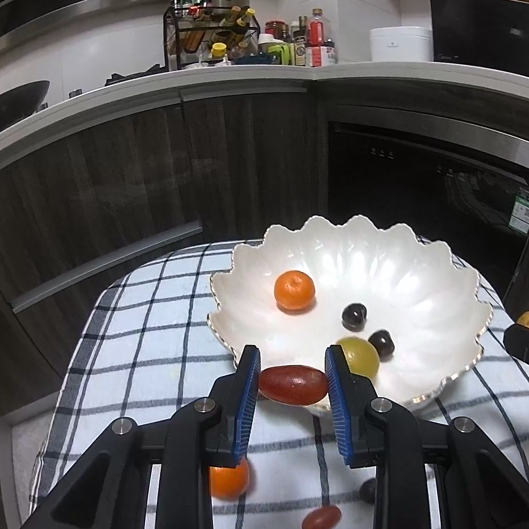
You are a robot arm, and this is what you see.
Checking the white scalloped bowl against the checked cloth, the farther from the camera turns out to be the white scalloped bowl.
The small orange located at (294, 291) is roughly 46 millimeters across.
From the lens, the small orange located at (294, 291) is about 307 millimeters away.
